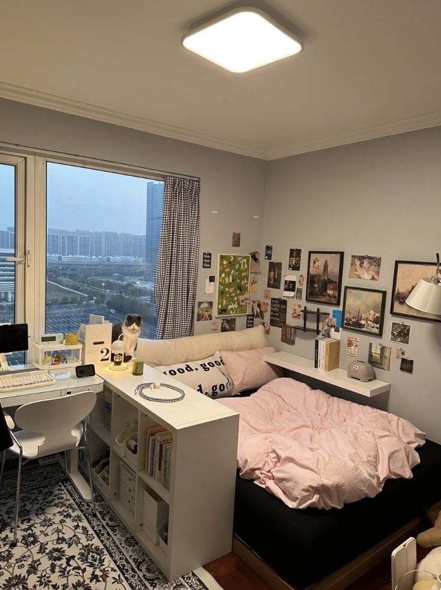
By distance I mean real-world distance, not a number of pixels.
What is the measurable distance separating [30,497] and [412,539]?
224cm

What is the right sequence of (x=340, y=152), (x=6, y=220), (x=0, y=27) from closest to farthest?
(x=0, y=27) < (x=6, y=220) < (x=340, y=152)

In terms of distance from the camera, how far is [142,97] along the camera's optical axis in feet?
8.75

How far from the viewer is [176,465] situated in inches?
79.7

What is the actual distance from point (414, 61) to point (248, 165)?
82.2 inches

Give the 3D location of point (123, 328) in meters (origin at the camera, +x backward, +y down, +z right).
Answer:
(-3.04, 0.24, -0.70)

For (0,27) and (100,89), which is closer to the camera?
(0,27)

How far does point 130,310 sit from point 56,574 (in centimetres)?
195

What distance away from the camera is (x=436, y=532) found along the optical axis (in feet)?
7.16

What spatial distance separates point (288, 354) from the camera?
3.86 metres

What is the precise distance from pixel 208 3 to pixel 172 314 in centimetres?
240

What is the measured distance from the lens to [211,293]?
3852mm

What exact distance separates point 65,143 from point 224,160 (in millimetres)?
1429

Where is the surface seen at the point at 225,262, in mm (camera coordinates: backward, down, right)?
(-3910, -302, 48)

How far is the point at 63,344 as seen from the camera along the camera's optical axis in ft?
9.55

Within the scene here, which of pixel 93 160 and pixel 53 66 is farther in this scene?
pixel 93 160

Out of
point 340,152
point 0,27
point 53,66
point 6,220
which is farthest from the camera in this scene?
point 340,152

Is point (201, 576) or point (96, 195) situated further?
point (96, 195)

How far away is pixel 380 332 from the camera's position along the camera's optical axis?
3.18 metres

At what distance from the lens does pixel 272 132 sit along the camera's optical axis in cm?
331

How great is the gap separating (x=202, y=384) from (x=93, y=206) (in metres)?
1.64

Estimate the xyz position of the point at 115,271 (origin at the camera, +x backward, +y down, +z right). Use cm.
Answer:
(-346, -19, -86)

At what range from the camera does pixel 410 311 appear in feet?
9.78
